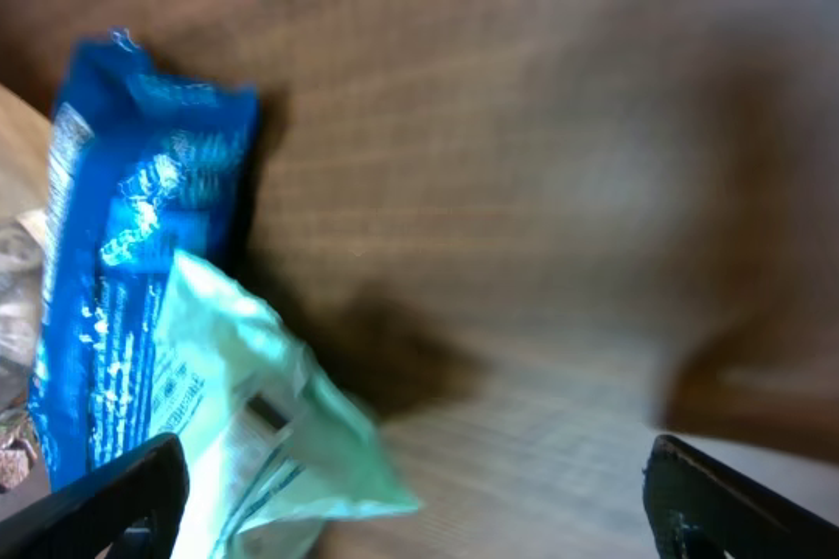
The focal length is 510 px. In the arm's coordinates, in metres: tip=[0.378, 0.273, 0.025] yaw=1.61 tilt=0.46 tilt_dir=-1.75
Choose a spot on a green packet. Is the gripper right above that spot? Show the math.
Green packet: at (288, 465)
Where the gripper would land: (474, 380)
Gap right in the picture ≈ -0.026 m
Gap up in the picture ≈ -0.007 m
Picture right, in the arm's axes = (cos(yaw), sin(yaw)) = (cos(1.61), sin(1.61)) = (-0.039, 0.999)
Picture up, in the arm's axes = (-sin(yaw), cos(yaw)) = (-0.999, -0.039)
Move = gap right · picture right + gap up · picture up = -0.026 · (-0.039, 0.999) + (-0.007) · (-0.999, -0.039) = (0.008, -0.026) m
New position = tip + move = (0.378, 0.273) + (0.008, -0.026) = (0.386, 0.247) m
Distance to move = √(0.008² + (-0.026)²) = 0.027 m
Lined up (within 0.02 m)? 0.027 ≥ 0.02, so no
